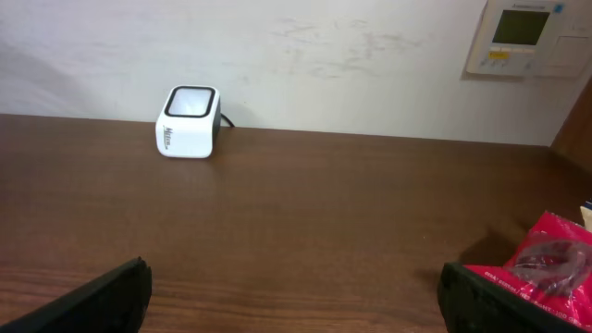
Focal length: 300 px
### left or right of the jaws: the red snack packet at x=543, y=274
right

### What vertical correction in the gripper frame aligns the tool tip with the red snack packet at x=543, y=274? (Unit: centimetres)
10.5 centimeters down

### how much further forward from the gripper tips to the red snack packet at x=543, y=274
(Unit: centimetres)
10.8 centimeters

